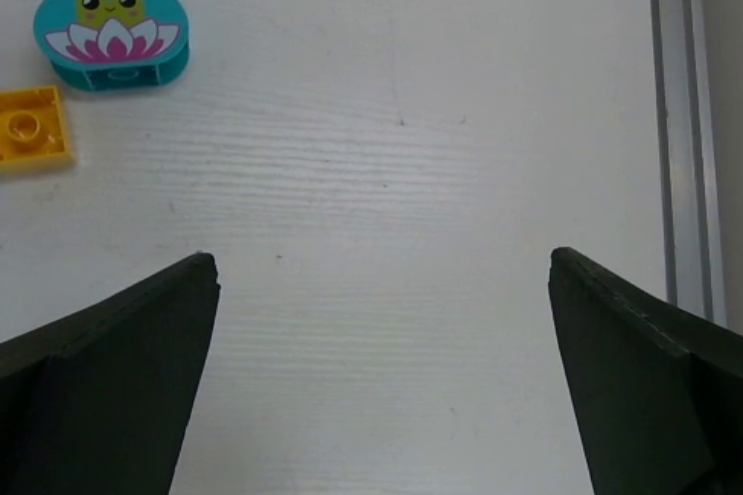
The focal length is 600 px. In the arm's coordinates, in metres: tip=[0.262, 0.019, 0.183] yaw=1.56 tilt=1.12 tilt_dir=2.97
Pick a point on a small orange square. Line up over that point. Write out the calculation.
Small orange square: pixel (20, 121)
Where the gripper would land: (291, 295)
Offset right in the image ≈ -0.123 m
Offset up in the image ≈ 0.073 m
Image right, in the arm's axes = (cos(yaw), sin(yaw)) = (cos(1.56), sin(1.56)) = (0.011, 1.000)
Image up, in the arm's axes = (-sin(yaw), cos(yaw)) = (-1.000, 0.011)
Move = offset right × image right + offset up × image up = -0.123 × (0.011, 1.000) + 0.073 × (-1.000, 0.011) = (-0.074, -0.122) m
Target = tip + move = (0.262, 0.019) + (-0.074, -0.122) = (0.188, -0.103) m
Distance to move = √((-0.074)² + (-0.122)²) = 0.143 m
Already lined up (within 0.02 m)? 0.143 ≥ 0.02, so no
